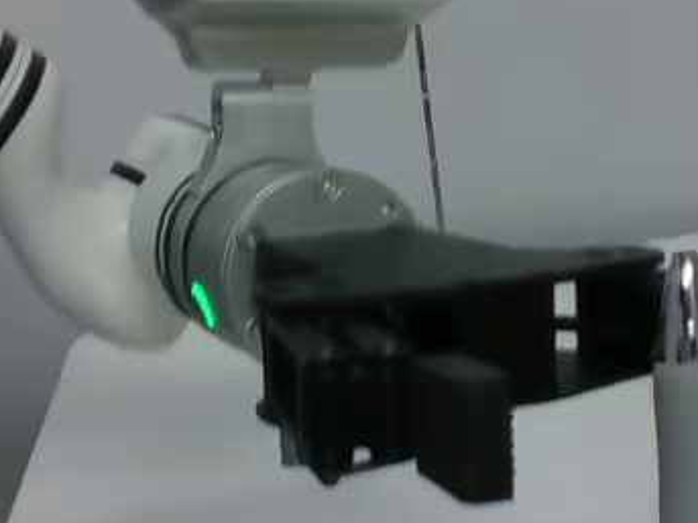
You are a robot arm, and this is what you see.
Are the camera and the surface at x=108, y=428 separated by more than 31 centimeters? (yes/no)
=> yes
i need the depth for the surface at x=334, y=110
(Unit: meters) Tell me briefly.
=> In camera coordinates, the surface at x=334, y=110 has a depth of 0.802 meters.
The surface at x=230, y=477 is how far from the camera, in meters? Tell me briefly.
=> The distance from the camera to the surface at x=230, y=477 is 0.610 meters.
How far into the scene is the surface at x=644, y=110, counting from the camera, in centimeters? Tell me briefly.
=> Seen from the camera, the surface at x=644, y=110 lies at a depth of 80.0 centimeters.
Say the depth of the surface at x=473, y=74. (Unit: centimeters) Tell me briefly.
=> The camera is separated from the surface at x=473, y=74 by 79.7 centimeters.
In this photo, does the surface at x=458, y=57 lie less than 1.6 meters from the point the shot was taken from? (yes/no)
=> yes
